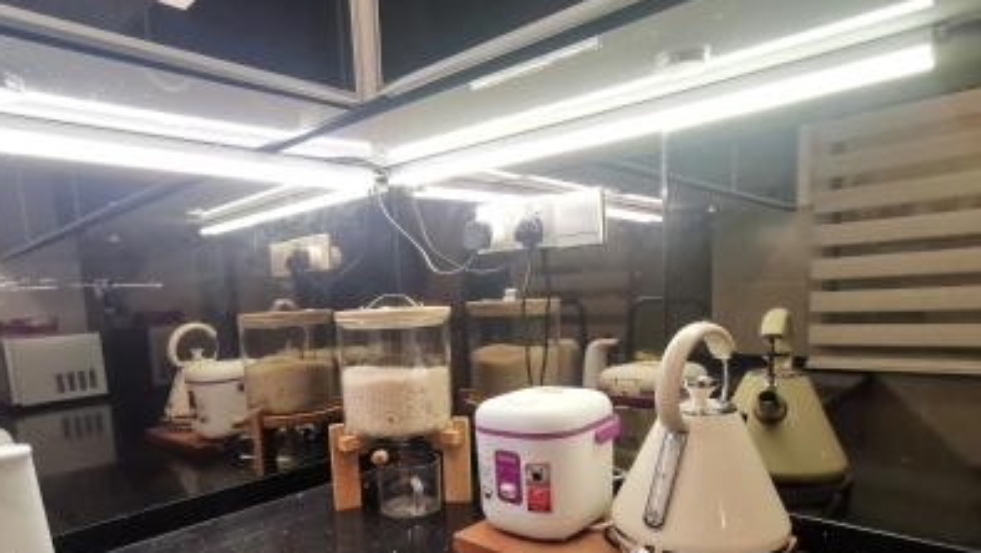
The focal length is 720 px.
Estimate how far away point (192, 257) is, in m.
1.403
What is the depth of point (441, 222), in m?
1.473
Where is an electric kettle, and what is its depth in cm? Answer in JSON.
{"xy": [700, 482], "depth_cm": 79.6}
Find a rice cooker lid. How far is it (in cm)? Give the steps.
Position in the image: (544, 412)
Edge pixels: (474, 417), (611, 407)
Size in pixels = √((611 - 474)² + (417 - 407)²) = 137 px
Actual size ≈ 17.7 cm
Distance = focal length · actual size / size in pixels = 720 · 17.7 / 137 = 93.0 cm
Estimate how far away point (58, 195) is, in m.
1.206
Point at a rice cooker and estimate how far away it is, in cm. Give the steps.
Position in the image: (546, 459)
Edge pixels: (534, 536), (558, 387)
Size in pixels = √((558 - 534)² + (536 - 387)²) = 151 px
Actual size ≈ 19.6 cm
Distance = focal length · actual size / size in pixels = 720 · 19.6 / 151 = 93.5 cm
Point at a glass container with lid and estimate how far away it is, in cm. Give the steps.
Position in the image: (394, 369)
Edge pixels: (389, 297), (402, 437)
Size in pixels = √((402 - 389)² + (437 - 297)²) = 141 px
Actual size ≈ 21.8 cm
Distance = focal length · actual size / size in pixels = 720 · 21.8 / 141 = 111.3 cm
